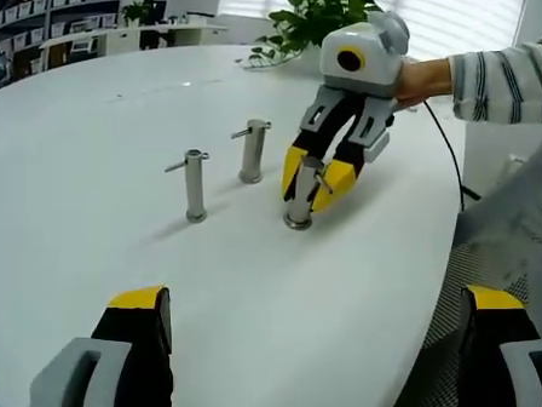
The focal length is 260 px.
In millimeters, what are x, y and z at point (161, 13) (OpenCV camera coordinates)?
(-1640, -2491, 2574)

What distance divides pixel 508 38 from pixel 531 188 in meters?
2.348

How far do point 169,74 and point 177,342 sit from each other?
632 mm

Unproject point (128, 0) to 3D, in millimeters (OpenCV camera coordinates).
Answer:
(-2862, -3543, 3068)

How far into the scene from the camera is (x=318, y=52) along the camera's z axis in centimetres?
71.8

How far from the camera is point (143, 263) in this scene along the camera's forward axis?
0.582 feet

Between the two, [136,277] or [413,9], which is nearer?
[136,277]

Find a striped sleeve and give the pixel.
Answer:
(524, 90)

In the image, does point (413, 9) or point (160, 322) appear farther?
point (413, 9)

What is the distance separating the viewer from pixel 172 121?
0.361 m

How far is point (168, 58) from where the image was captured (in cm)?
73.3

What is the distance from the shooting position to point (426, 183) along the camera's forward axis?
1.120 ft

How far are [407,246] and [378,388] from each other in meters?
0.151

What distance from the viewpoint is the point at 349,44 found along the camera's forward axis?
182 mm

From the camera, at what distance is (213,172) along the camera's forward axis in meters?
0.279

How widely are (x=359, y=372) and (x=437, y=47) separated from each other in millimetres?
2513

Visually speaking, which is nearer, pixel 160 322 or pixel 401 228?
pixel 160 322

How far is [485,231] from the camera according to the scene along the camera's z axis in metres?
0.232
